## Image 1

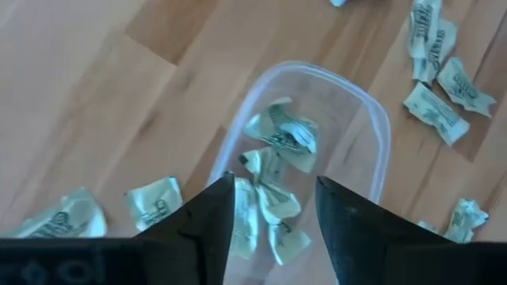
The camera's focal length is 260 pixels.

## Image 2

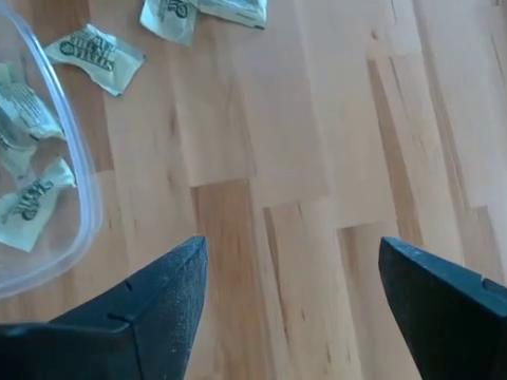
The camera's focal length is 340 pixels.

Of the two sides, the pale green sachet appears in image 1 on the left.
